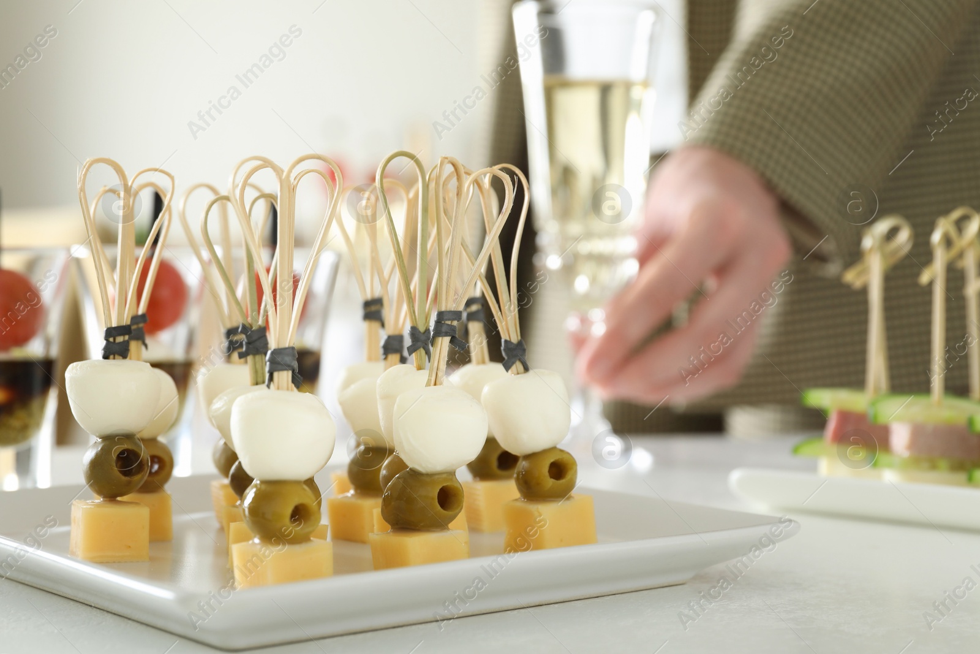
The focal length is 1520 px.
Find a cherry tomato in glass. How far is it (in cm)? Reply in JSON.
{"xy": [164, 296], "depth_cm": 59.9}
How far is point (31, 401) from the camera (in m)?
0.572
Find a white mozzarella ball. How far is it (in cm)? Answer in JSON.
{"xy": [282, 434], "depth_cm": 38.4}
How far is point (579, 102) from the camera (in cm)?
71.1
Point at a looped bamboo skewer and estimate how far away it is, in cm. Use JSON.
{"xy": [285, 246], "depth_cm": 40.3}
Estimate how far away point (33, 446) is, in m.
0.588
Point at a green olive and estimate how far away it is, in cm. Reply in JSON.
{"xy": [421, 500], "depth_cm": 39.9}
